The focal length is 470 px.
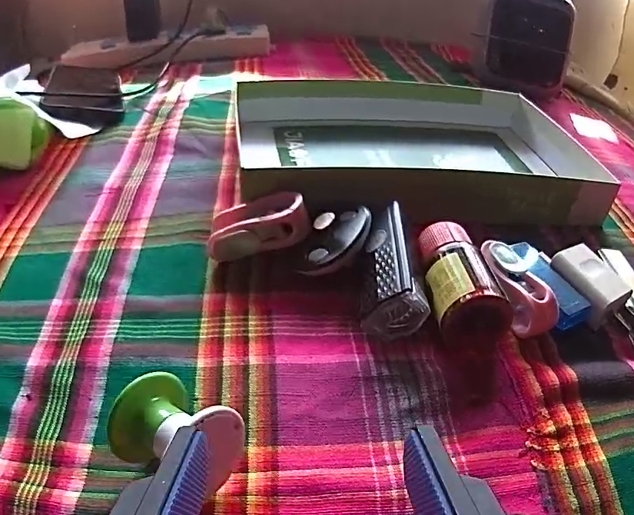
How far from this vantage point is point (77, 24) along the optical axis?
58.7 cm

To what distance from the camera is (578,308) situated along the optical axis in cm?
19.9

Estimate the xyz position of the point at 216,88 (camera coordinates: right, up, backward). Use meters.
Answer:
(-0.094, 0.163, -0.425)

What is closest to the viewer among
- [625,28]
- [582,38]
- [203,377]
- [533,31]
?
[203,377]

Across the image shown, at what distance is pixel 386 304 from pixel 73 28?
677 millimetres

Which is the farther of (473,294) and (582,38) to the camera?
(582,38)

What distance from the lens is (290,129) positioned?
1.150ft

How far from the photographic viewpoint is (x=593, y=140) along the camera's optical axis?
424 mm

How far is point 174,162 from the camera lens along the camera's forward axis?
30.9 cm

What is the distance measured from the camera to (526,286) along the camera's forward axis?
20.6 centimetres

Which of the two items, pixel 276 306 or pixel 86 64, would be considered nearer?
pixel 276 306

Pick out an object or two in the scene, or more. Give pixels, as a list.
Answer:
- green-and-white spool [170, 427]

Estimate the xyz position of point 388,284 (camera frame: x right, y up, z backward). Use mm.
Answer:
(29, -10, -188)

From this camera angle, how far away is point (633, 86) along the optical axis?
61.6cm

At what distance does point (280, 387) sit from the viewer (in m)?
0.17

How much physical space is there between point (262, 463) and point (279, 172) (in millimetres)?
137

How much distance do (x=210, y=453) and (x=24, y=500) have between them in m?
0.07

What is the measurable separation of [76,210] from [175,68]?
0.970 feet
